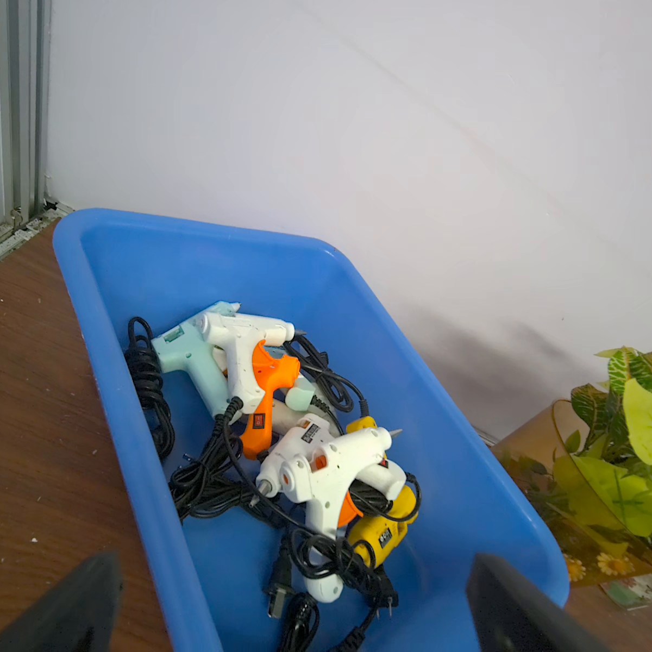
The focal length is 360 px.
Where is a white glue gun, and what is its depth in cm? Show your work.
Location: (313, 465)
Endpoints: (306, 513), (366, 428)
Size in pixels = sqrt((366 - 306)^2 + (513 - 428)^2) = 104 px
Real size ≈ 8.0 cm
Distance = focal length * real size / size in pixels = 360 * 8.0 / 104 = 27.7 cm
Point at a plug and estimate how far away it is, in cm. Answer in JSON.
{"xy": [281, 582], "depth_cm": 28.4}
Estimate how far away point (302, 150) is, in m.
0.394
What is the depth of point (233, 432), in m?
0.334
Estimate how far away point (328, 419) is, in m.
0.382
